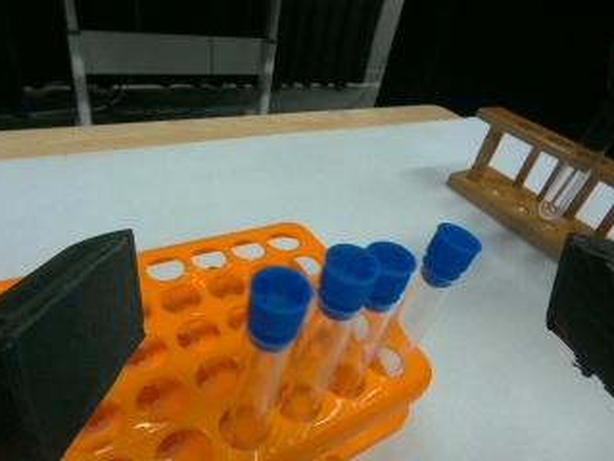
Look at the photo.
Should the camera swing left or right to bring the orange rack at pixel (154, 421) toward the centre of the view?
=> left
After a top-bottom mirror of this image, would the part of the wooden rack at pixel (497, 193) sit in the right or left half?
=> right
